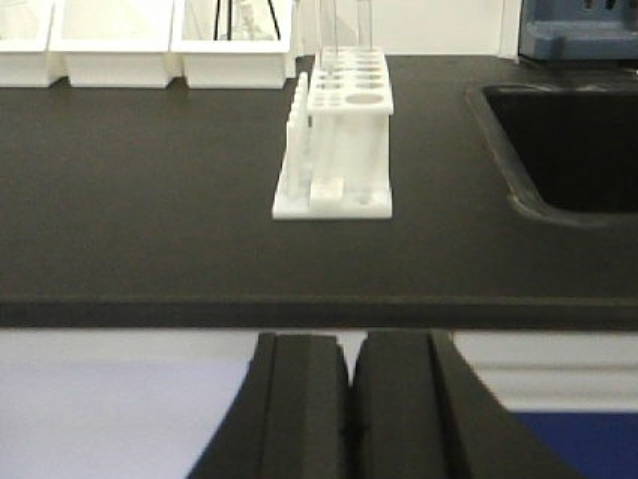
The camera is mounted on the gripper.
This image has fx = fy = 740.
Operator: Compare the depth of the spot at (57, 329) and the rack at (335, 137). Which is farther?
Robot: The rack at (335, 137)
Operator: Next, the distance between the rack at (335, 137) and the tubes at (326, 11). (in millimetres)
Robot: 581 millimetres
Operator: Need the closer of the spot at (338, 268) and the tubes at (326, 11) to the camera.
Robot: The spot at (338, 268)
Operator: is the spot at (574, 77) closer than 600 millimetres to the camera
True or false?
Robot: False
